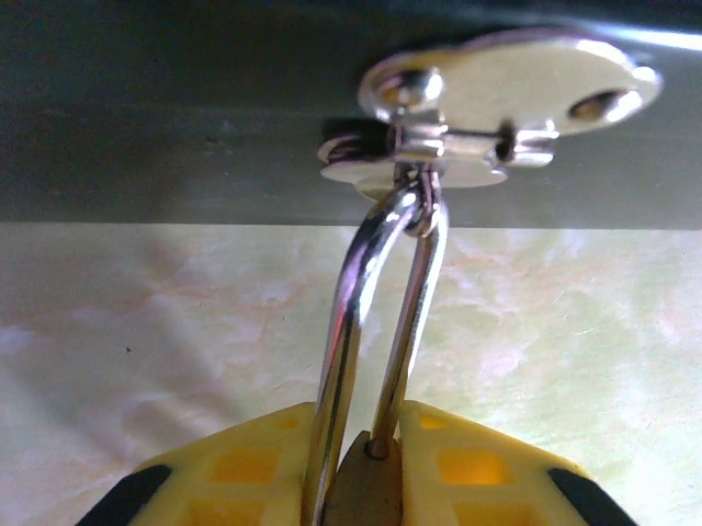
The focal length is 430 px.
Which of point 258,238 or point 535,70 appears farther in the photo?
point 258,238

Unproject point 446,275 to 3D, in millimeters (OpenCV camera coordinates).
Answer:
(25, 3, 115)

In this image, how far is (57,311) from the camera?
0.097 m

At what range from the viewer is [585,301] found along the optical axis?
12.1cm

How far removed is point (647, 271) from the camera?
4.95 inches

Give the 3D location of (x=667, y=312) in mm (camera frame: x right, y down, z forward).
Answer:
(93, 15, 126)

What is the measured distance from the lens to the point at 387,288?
11.1 centimetres

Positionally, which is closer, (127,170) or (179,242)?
(127,170)

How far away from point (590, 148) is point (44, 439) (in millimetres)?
122

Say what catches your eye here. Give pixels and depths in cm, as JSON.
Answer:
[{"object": "brass padlock", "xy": [368, 494], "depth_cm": 7.2}, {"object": "metal latch", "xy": [505, 92], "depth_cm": 4.5}]

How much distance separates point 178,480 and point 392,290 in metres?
0.066

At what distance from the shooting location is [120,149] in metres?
0.061

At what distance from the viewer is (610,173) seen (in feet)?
0.247

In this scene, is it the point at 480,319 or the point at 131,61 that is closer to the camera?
the point at 131,61

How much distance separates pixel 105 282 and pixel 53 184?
0.031 m

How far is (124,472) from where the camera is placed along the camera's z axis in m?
0.097

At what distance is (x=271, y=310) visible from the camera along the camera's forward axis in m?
0.106

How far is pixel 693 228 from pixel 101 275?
0.527 ft
